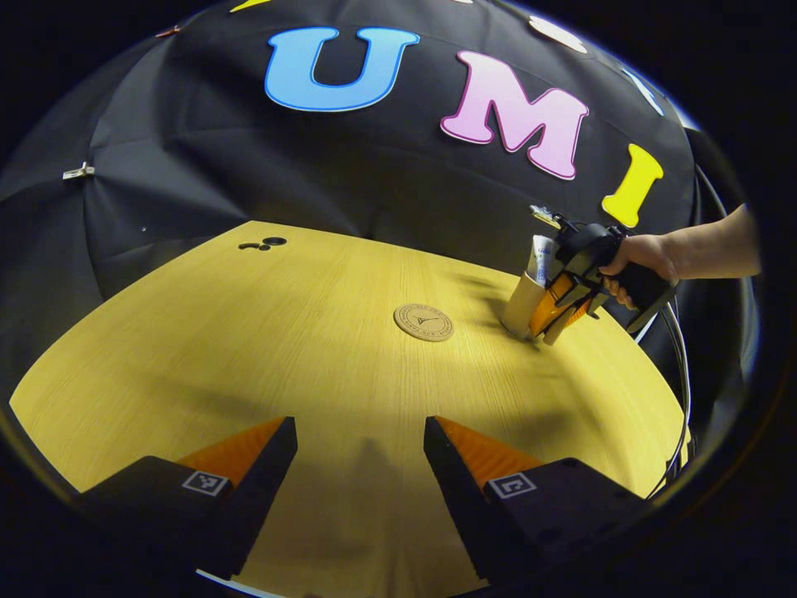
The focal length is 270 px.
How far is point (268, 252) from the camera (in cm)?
47.6
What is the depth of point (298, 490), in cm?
14.5
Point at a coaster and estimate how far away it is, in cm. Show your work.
Location: (421, 321)
Opposite edges: (393, 314), (452, 329)
Span in the image = √((452 - 393)² + (329 - 314)²) = 61 px
Physical span ≈ 9.0 cm
Distance from the camera = focal length · physical span / span in the image = 270 · 9.0 / 61 = 39.8 cm
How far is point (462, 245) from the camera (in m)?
0.614
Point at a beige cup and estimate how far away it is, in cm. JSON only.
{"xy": [528, 293], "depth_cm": 35.5}
